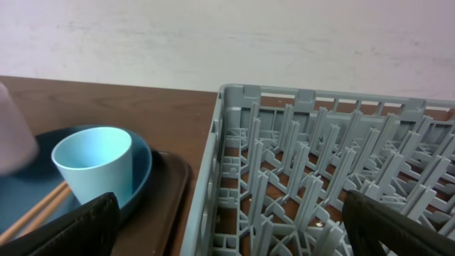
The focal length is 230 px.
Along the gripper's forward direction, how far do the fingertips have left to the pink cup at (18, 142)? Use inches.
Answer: approximately 7 in
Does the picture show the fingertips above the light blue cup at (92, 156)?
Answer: no
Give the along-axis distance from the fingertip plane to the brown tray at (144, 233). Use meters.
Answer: approximately 0.11 m
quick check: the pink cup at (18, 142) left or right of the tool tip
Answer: left
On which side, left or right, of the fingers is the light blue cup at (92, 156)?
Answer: left
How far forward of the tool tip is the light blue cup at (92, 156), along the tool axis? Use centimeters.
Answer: approximately 16 cm
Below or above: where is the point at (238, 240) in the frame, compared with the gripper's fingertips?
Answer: below
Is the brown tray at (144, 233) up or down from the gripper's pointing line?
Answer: down
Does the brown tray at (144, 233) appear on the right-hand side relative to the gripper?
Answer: no
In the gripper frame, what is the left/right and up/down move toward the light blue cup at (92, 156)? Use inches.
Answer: left 6 in, down 3 in
